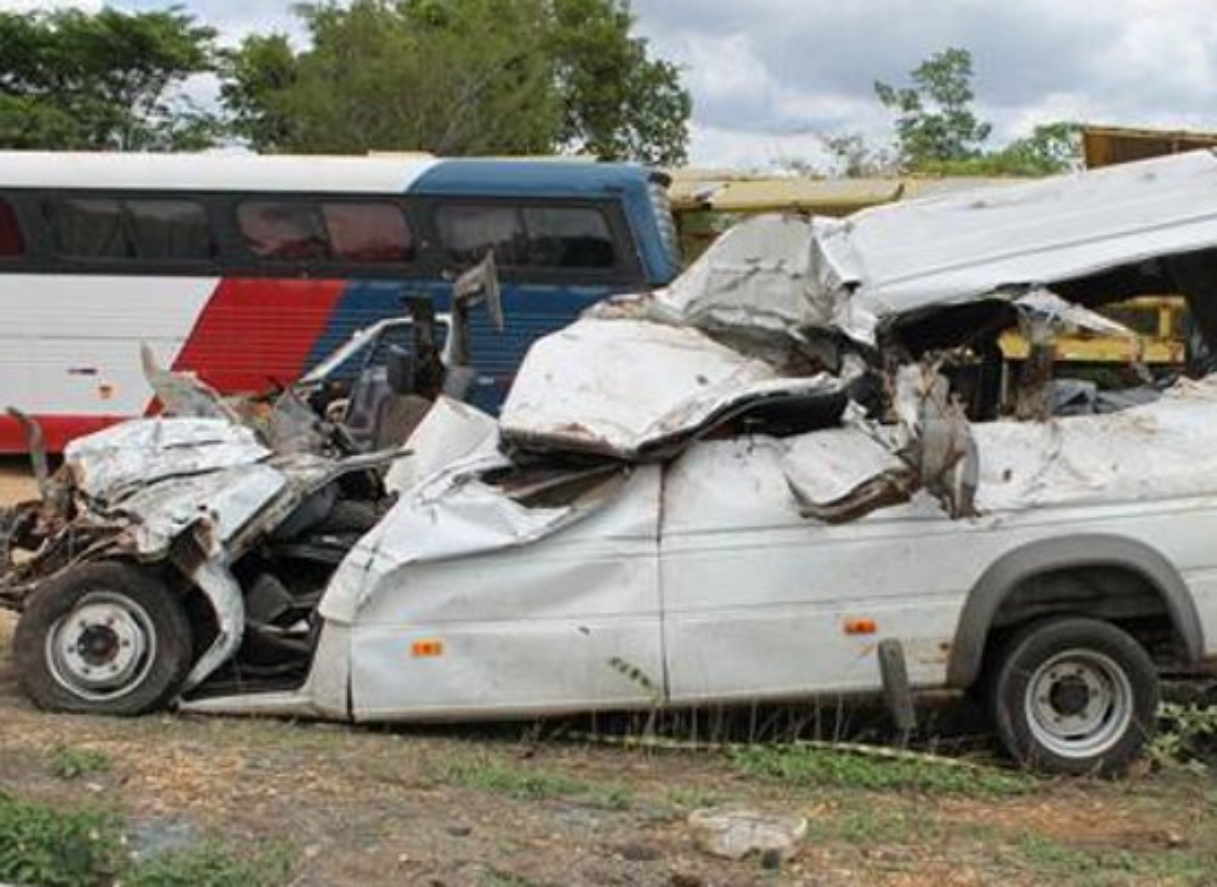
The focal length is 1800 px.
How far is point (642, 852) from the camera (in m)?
4.902
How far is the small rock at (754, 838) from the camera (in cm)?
493.0
